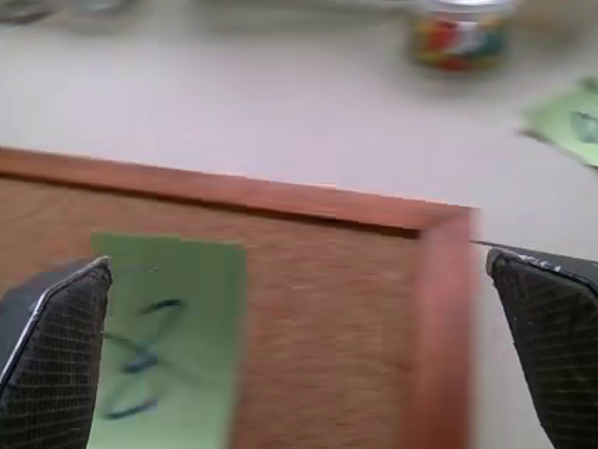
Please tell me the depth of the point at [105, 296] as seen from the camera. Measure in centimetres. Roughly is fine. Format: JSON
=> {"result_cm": 9}
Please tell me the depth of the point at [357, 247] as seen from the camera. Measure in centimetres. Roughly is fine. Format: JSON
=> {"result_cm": 20}
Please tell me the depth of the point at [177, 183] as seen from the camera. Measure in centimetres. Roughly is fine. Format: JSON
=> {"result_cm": 23}
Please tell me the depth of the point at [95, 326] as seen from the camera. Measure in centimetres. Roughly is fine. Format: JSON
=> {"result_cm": 9}
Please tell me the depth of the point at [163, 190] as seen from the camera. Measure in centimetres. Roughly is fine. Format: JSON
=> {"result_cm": 23}
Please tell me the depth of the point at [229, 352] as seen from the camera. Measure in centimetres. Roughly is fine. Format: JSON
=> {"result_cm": 16}
